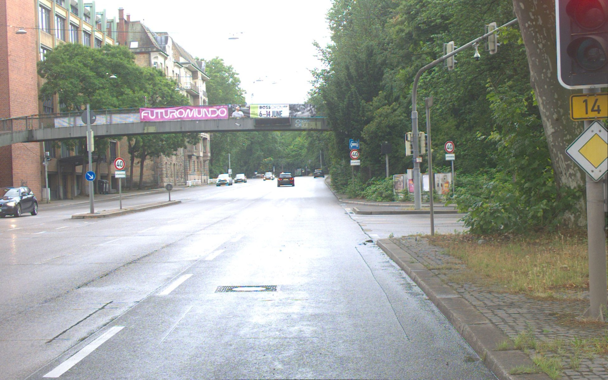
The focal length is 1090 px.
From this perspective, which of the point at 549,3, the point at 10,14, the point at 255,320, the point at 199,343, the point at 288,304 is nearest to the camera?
the point at 199,343

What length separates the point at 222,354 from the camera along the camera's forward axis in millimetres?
9423

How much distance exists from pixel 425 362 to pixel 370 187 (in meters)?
53.6

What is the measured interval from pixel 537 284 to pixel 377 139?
4832 centimetres

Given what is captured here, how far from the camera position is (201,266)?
18.6 meters

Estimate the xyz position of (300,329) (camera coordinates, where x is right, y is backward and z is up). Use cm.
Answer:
(-1, -1078, -142)

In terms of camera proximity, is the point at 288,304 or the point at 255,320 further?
the point at 288,304

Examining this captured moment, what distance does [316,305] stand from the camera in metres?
12.9

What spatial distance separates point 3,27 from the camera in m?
78.0

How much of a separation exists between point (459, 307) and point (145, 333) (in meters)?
3.29

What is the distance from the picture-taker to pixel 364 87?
2441 inches

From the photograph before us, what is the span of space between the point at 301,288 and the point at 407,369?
607cm

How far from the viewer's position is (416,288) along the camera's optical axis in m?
14.3

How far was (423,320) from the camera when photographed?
1130cm

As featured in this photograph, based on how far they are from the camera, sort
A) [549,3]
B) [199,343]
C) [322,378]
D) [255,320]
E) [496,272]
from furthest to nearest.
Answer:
[549,3] → [496,272] → [255,320] → [199,343] → [322,378]

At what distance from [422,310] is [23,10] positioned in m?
72.3

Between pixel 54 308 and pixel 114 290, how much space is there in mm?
1908

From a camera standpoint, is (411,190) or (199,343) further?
(411,190)

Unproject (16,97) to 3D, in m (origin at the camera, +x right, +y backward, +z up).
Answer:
(-20.53, -77.95, 6.36)

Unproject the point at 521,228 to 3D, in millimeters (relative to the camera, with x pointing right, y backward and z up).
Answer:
(4510, -22314, -869)

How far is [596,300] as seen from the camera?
11770mm

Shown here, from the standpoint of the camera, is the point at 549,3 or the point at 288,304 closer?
the point at 288,304

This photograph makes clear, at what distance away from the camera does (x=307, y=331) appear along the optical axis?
1059 centimetres
